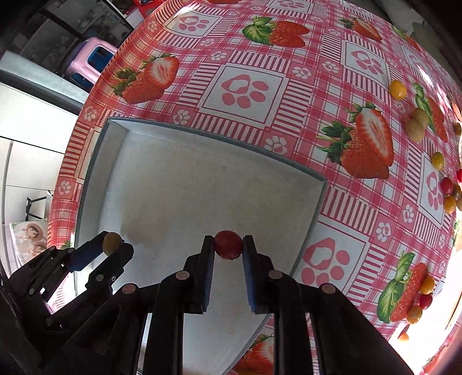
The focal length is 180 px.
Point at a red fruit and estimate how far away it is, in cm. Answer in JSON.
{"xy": [228, 244], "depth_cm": 11.2}
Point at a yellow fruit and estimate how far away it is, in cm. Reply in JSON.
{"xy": [111, 242], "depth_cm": 14.1}
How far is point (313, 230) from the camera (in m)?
0.128
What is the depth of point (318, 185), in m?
0.109
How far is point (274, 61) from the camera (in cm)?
14.5
